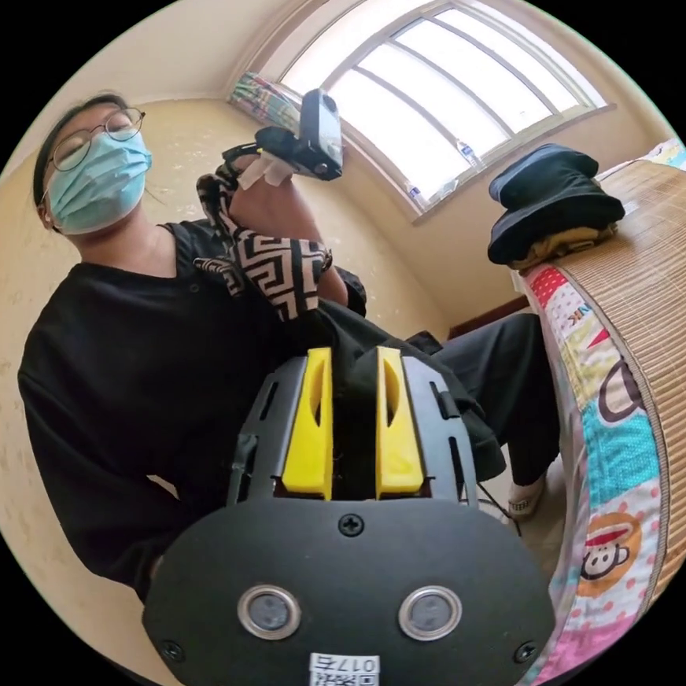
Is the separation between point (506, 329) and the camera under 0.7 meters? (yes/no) yes
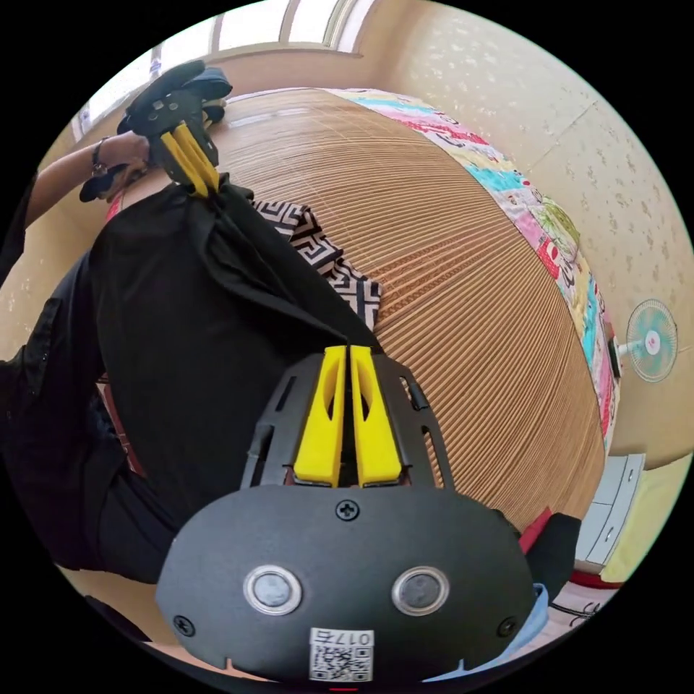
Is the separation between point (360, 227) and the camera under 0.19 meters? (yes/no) no
